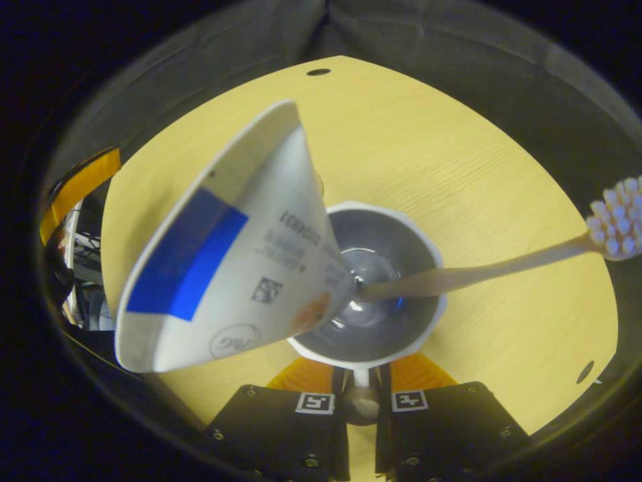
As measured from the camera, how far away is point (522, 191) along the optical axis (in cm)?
17.6

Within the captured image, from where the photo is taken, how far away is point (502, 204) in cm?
17.7

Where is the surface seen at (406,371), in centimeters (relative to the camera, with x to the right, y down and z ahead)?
(3.8, 7.2, 7.9)

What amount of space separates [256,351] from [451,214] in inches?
9.83

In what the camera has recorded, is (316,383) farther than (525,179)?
No

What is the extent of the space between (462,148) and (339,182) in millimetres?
175

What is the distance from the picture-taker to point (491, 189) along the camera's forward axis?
18.6 centimetres

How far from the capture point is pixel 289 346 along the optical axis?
0.573 feet

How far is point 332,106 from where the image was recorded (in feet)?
0.899

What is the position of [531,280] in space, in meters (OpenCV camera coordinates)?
(0.220, 0.047, 0.142)

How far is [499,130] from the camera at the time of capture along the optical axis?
0.215 m

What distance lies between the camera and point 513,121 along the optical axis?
0.208 meters

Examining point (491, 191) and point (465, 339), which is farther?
point (491, 191)

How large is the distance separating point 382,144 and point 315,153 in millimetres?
83

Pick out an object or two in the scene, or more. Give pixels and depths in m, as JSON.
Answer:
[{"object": "desk", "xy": [466, 167], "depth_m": 0.202}]

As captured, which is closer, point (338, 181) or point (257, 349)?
point (257, 349)

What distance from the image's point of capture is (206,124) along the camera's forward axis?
1.048 ft

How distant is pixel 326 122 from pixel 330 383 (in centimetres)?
31.8
